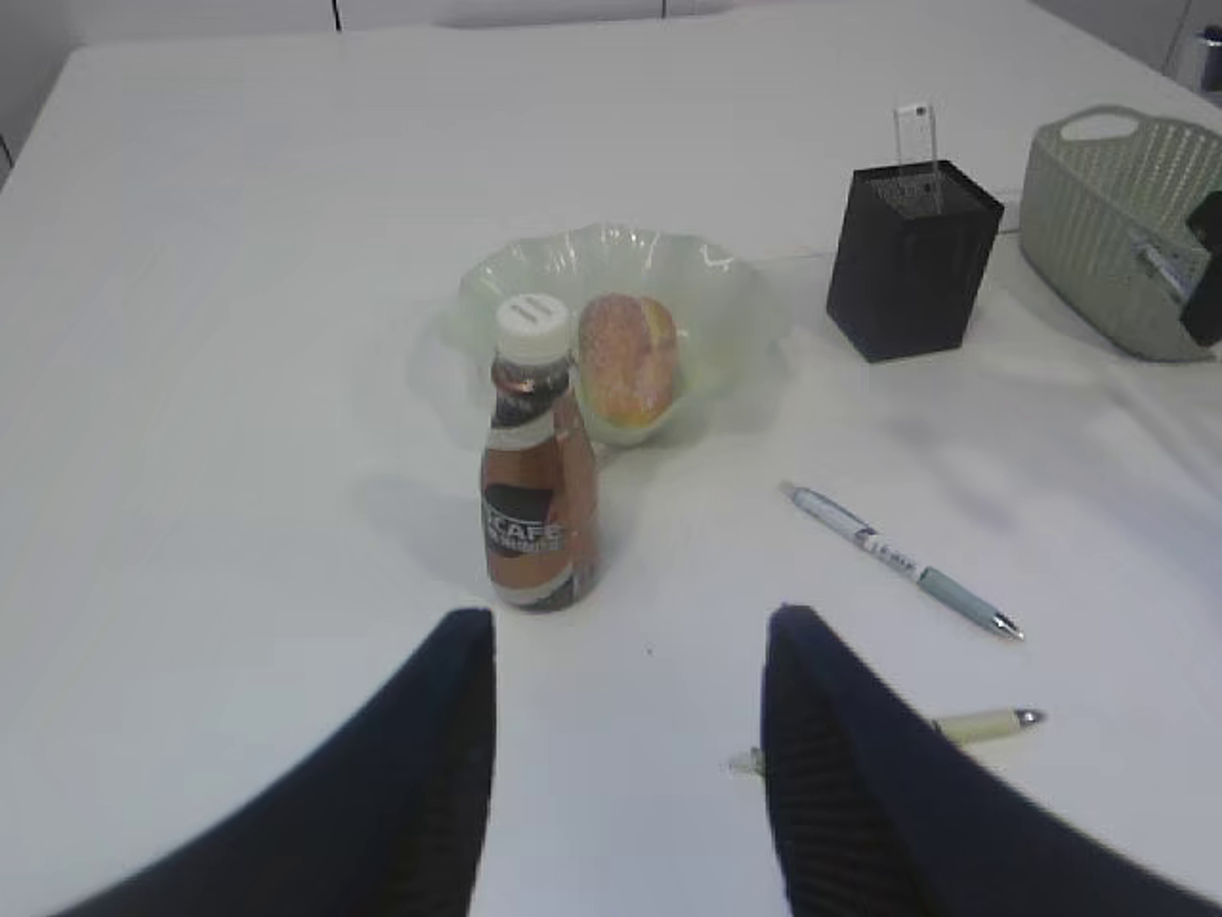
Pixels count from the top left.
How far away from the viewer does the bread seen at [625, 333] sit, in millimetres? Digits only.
564
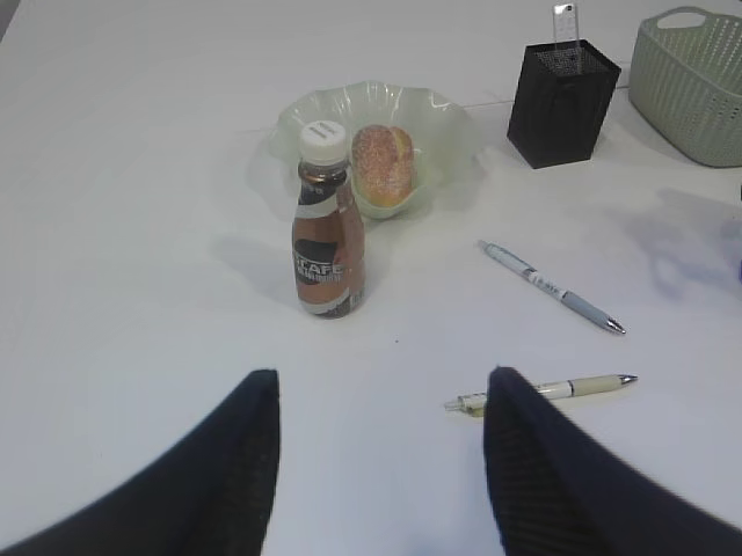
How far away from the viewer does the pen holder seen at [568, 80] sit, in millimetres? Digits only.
564
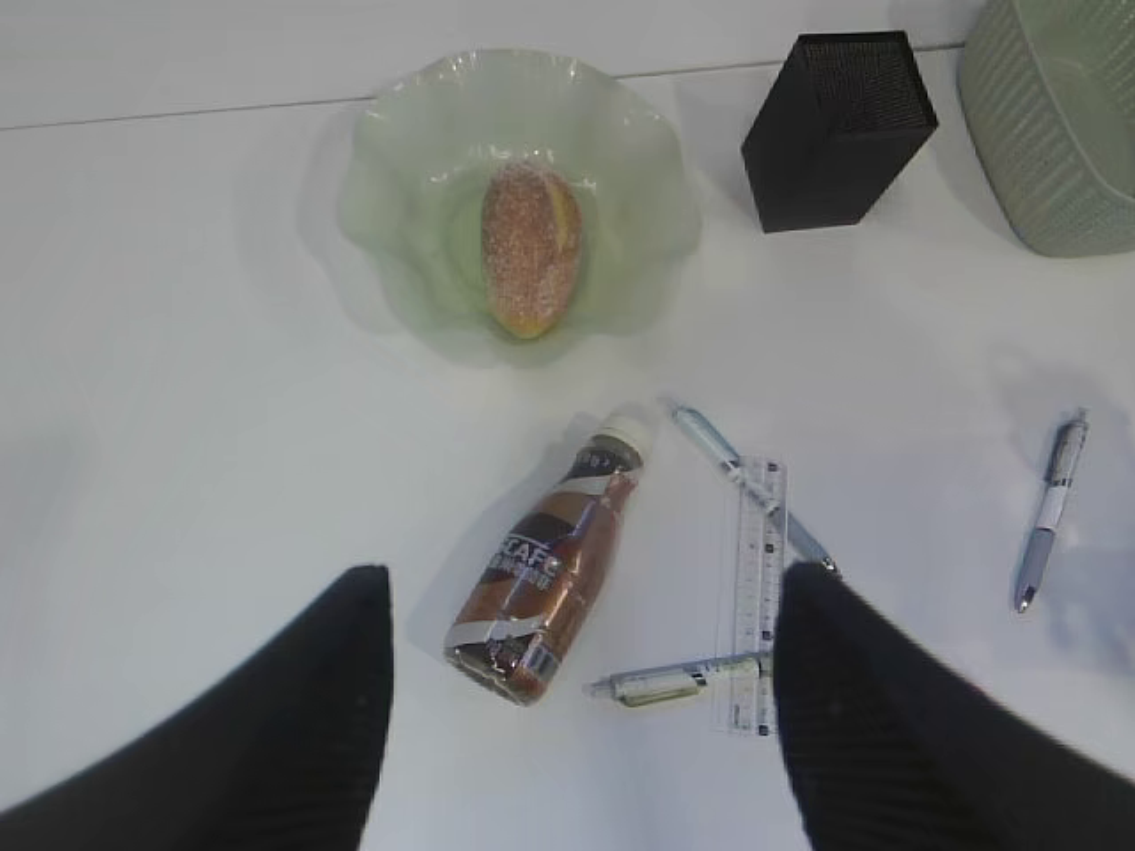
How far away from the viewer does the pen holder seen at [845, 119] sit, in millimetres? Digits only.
511
